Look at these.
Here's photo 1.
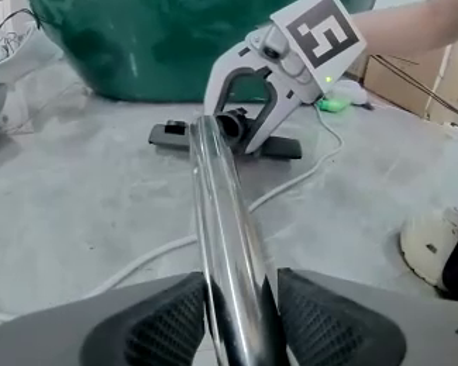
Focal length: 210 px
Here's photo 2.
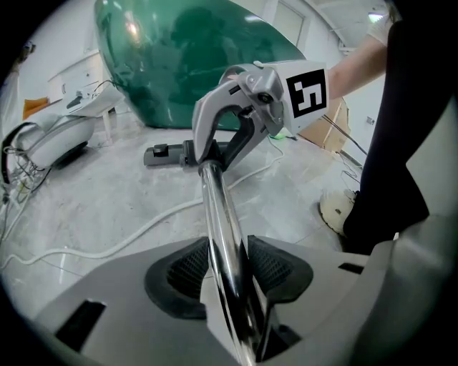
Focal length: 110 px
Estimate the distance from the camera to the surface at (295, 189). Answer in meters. 0.276 m
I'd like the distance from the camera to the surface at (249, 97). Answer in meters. 0.110 m
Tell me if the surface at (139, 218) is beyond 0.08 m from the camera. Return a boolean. true
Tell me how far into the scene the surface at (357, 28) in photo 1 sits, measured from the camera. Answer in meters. 0.150 m
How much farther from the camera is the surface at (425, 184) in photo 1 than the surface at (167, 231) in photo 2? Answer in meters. 0.274 m
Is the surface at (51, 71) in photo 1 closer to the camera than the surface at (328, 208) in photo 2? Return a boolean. false
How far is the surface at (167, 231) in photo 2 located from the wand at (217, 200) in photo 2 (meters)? 0.092 m
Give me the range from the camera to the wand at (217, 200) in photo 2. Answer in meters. 0.121 m
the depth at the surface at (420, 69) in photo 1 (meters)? 1.005 m
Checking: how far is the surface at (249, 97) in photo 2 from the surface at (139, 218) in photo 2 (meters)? 0.231 m
